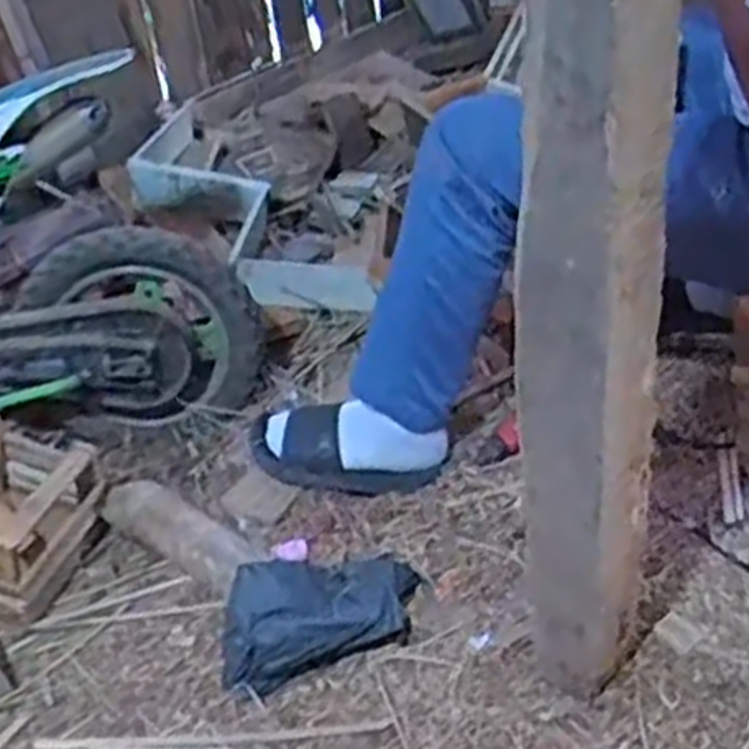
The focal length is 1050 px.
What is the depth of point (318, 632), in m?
1.248
